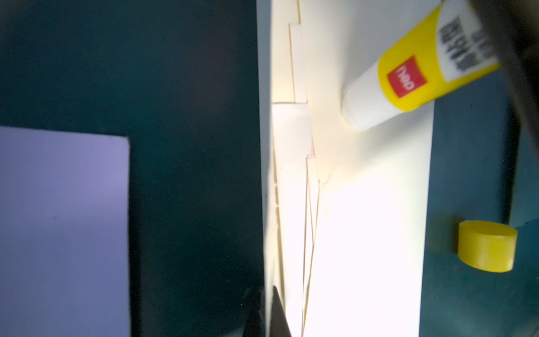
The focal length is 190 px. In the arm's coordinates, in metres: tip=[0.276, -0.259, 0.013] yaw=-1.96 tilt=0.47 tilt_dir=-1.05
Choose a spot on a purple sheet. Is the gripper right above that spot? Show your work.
Purple sheet: at (58, 233)
Going straight down, the gripper lands at: (266, 285)
Gap right in the picture ≈ -0.080 m
Gap up in the picture ≈ 0.034 m
Picture right, in the arm's axes = (cos(yaw), sin(yaw)) = (cos(-1.96), sin(-1.96)) = (-0.379, -0.925)
Picture up, in the arm's axes = (-sin(yaw), cos(yaw)) = (0.925, -0.379)
Move = gap right * picture right + gap up * picture up = -0.080 * (-0.379, -0.925) + 0.034 * (0.925, -0.379) = (0.062, 0.061) m
Target = tip + move = (0.276, -0.259) + (0.062, 0.061) = (0.338, -0.198) m
Length of the move = sqrt(0.062^2 + 0.061^2) = 0.087 m
Lined up (within 0.02 m)? 0.087 >= 0.02, so no
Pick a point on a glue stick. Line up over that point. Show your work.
Glue stick: at (409, 73)
Going straight down, the gripper lands at: (266, 285)
Gap right in the picture ≈ 0.045 m
Gap up in the picture ≈ 0.089 m
Picture right, in the arm's axes = (cos(yaw), sin(yaw)) = (cos(-1.96), sin(-1.96)) = (-0.379, -0.925)
Picture up, in the arm's axes = (-sin(yaw), cos(yaw)) = (0.925, -0.379)
Move = gap right * picture right + gap up * picture up = 0.045 * (-0.379, -0.925) + 0.089 * (0.925, -0.379) = (0.065, -0.075) m
Target = tip + move = (0.276, -0.259) + (0.065, -0.075) = (0.341, -0.334) m
Length of the move = sqrt(0.065^2 + (-0.075)^2) = 0.099 m
Lined up to begin with (within 0.02 m)? 0.099 >= 0.02, so no
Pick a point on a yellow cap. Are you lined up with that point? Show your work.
Yellow cap: at (486, 246)
Going straight down, the gripper lands at: (266, 285)
Gap right in the picture ≈ 0.144 m
Gap up in the picture ≈ 0.007 m
Picture right, in the arm's axes = (cos(yaw), sin(yaw)) = (cos(-1.96), sin(-1.96)) = (-0.379, -0.925)
Picture up, in the arm's axes = (-sin(yaw), cos(yaw)) = (0.925, -0.379)
Move = gap right * picture right + gap up * picture up = 0.144 * (-0.379, -0.925) + 0.007 * (0.925, -0.379) = (-0.048, -0.136) m
Target = tip + move = (0.276, -0.259) + (-0.048, -0.136) = (0.228, -0.395) m
Length of the move = sqrt((-0.048)^2 + (-0.136)^2) = 0.144 m
Lined up (within 0.02 m)? 0.144 >= 0.02, so no
